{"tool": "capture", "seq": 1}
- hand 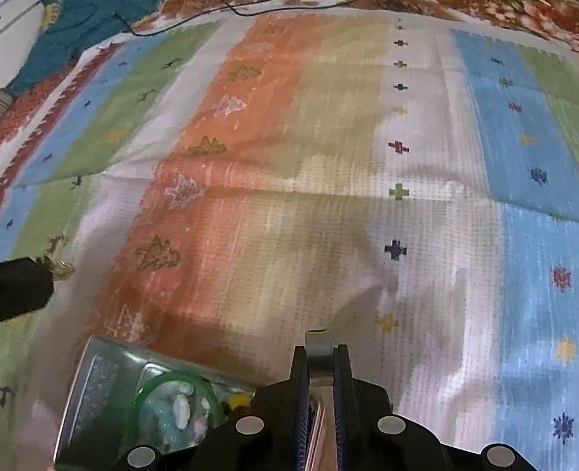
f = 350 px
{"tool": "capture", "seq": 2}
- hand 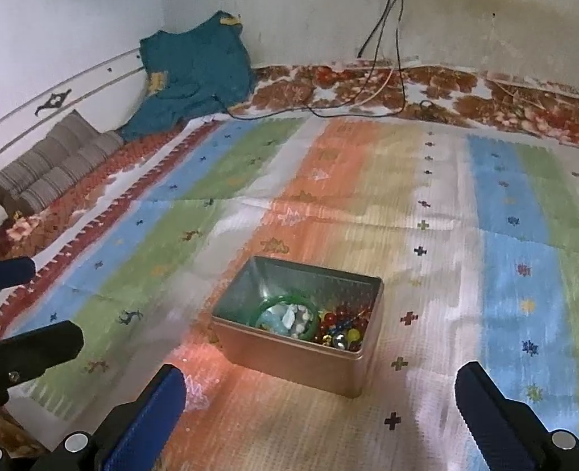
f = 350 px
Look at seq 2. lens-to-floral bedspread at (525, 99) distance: 779 mm
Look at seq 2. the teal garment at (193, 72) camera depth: 1056 mm
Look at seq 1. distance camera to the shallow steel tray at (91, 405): 170 mm
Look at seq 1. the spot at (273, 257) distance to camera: 265 mm
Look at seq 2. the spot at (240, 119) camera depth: 913 mm
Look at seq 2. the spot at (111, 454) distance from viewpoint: 64 mm
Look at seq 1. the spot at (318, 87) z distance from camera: 380 mm
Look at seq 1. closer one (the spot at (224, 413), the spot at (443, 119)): The spot at (224, 413)
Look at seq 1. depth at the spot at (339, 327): 226 mm
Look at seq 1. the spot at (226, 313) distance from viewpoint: 246 mm
